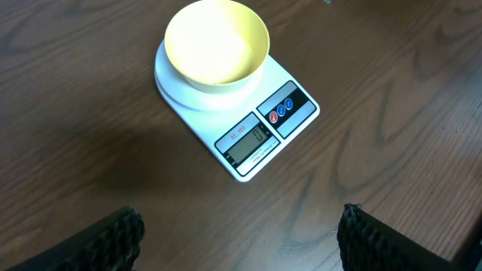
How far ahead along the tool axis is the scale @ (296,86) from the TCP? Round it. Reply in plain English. 0.27 m more.
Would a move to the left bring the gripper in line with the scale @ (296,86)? nope
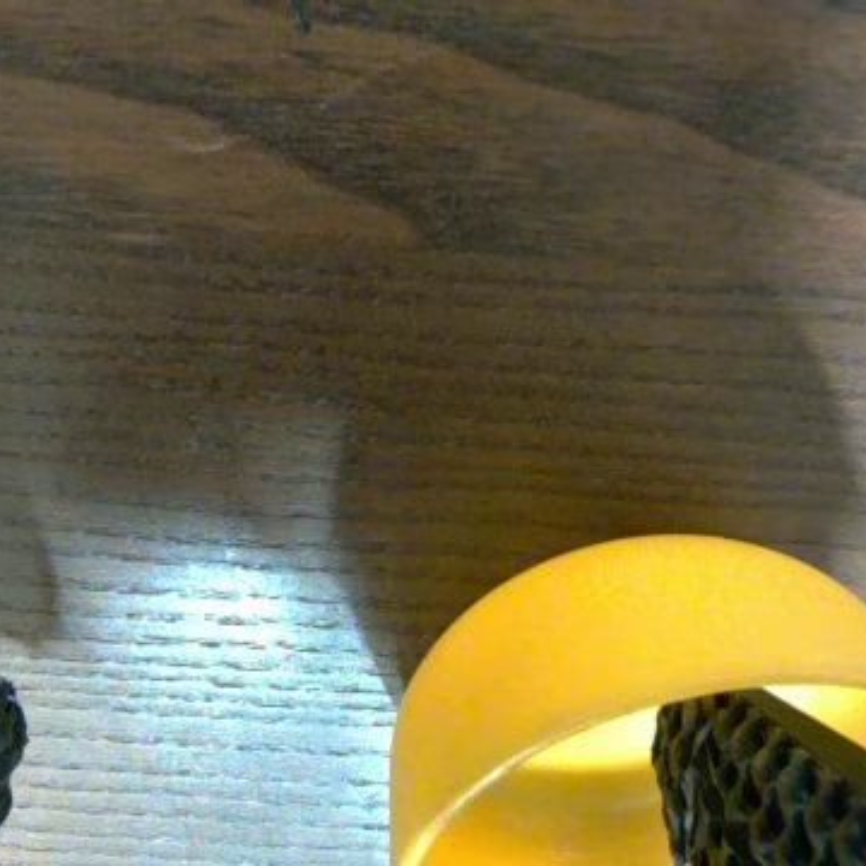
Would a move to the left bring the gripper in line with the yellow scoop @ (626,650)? nope
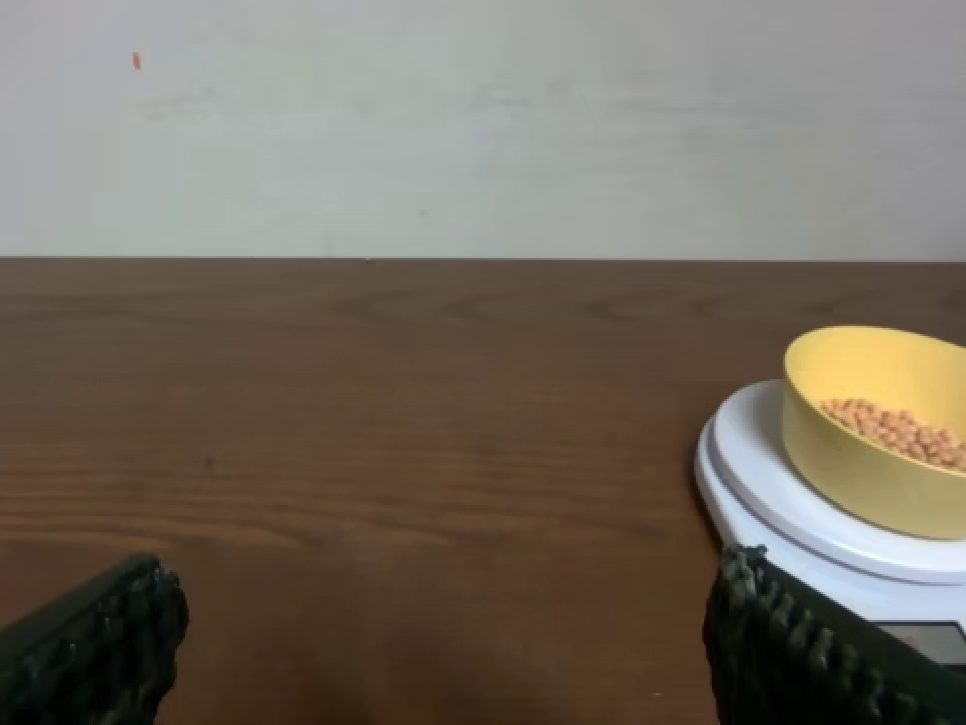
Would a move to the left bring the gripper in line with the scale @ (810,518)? nope
